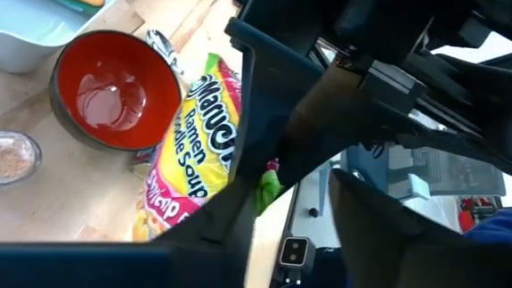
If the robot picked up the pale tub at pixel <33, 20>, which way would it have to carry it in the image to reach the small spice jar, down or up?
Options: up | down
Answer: down
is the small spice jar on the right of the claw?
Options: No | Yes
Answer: No
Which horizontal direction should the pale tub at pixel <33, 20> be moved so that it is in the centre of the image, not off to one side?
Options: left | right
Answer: right
